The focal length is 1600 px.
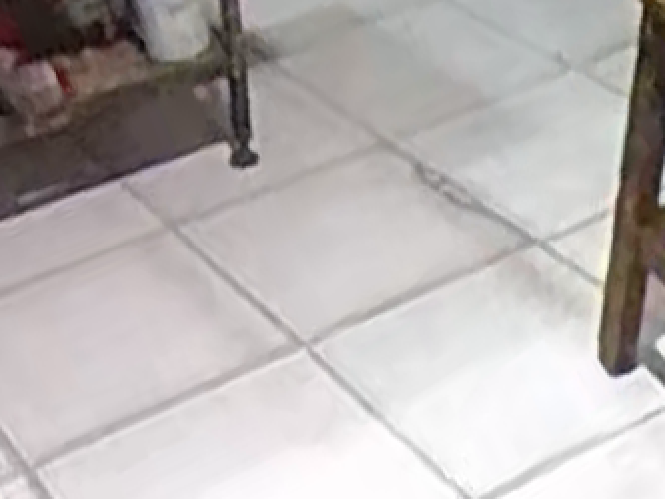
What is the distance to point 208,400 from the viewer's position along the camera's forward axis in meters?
2.19

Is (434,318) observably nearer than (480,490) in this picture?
No

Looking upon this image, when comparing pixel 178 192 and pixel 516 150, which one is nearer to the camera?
pixel 178 192

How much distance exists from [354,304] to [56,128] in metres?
0.59

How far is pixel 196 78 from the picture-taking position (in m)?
2.63

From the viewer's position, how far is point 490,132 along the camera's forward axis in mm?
2863

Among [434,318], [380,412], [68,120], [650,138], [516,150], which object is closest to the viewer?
[650,138]

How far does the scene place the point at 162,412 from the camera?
7.171ft

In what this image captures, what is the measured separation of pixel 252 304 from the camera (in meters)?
2.31

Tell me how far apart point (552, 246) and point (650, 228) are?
0.35 m

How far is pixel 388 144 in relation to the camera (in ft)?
8.95

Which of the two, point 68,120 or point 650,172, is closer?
point 650,172

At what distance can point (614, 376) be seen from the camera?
2.07 m

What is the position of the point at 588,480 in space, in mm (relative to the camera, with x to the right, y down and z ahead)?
(308, 278, 1928)

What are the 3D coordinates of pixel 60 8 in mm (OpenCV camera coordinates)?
(-444, -394, 2621)

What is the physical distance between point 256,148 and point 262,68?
0.693 feet

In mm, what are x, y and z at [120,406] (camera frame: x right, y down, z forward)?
(-288, 213, 2200)

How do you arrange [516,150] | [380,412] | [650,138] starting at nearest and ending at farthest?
1. [650,138]
2. [380,412]
3. [516,150]

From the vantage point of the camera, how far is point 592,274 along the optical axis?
2329 millimetres

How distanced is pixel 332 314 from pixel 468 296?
19.8cm

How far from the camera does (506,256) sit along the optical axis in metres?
2.35

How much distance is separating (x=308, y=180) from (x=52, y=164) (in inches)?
16.51

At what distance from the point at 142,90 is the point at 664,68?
42.56 inches
